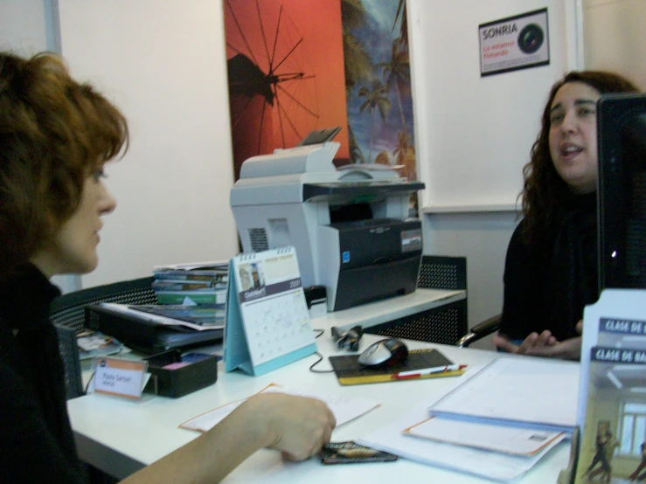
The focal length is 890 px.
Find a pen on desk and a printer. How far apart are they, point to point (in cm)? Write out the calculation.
Pen on desk: pixel (427, 371), depth ≈ 153.9 cm
Printer: pixel (331, 222), depth ≈ 222.3 cm
Difference in the image plane ≈ 31.8 cm
Depth difference = 222.3 − 153.9 = 68.4 cm
Straight-line distance = √(difference in the image plane² + depth difference²) = √(31.8² + 68.4²) = 75.4 cm
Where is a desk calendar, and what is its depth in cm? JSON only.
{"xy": [266, 313], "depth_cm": 163.7}
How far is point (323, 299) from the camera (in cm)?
208.0
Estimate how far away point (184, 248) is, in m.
2.608
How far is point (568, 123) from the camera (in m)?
1.986
